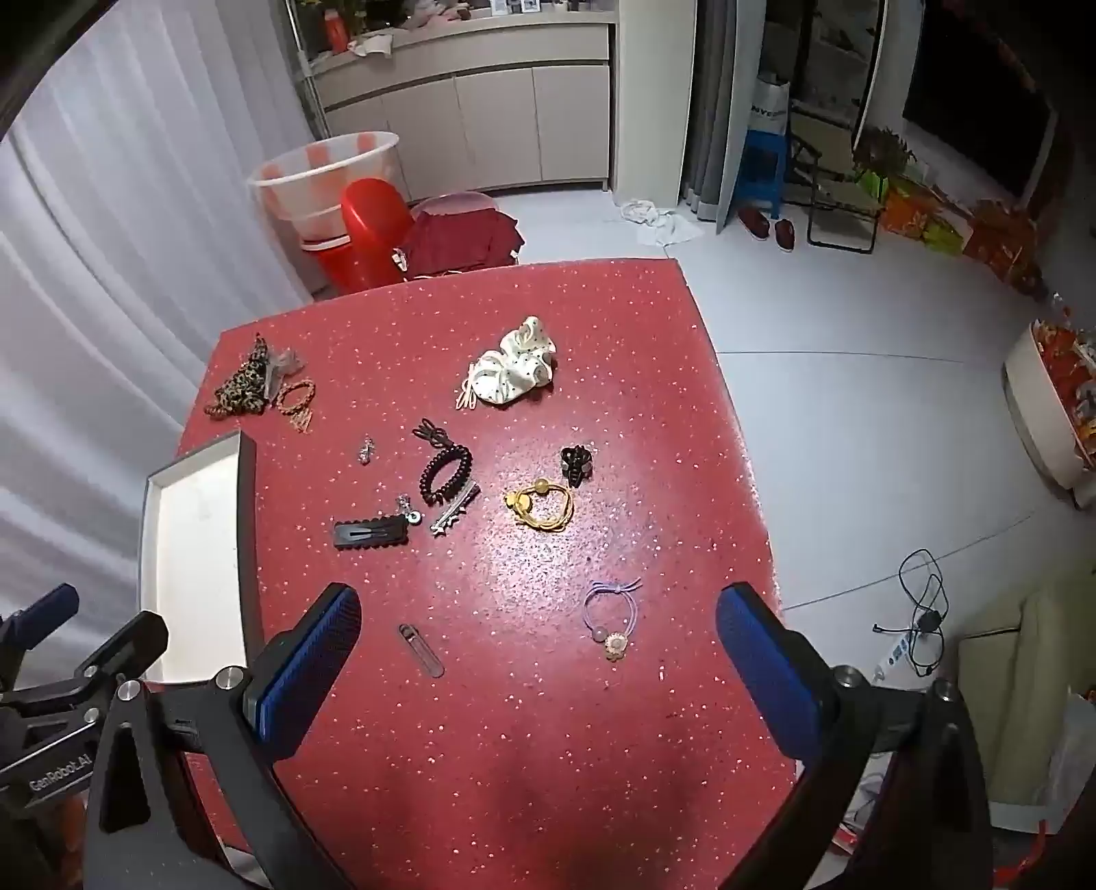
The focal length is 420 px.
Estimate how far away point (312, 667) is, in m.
0.08
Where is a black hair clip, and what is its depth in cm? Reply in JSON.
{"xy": [576, 459], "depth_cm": 38.4}
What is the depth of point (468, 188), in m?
1.52
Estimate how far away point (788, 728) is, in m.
0.07
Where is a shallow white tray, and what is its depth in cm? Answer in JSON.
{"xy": [196, 567], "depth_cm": 38.1}
